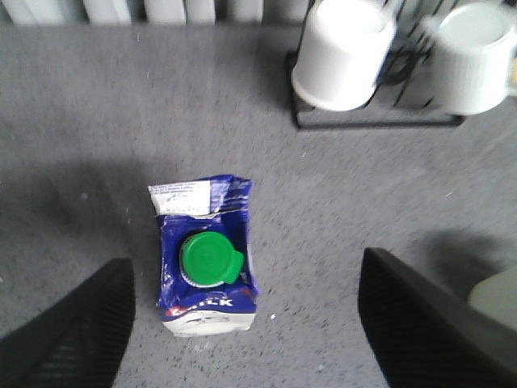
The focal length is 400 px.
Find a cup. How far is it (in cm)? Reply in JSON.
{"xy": [349, 34], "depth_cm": 39.4}
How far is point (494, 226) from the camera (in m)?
0.486
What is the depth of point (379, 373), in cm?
40.0
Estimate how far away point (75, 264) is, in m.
0.423
